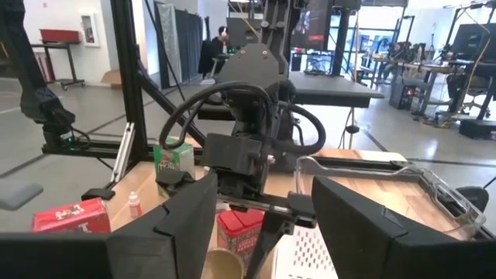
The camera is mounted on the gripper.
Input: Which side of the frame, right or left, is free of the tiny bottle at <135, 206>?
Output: right
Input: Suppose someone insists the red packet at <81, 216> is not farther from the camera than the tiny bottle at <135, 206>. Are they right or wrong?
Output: right
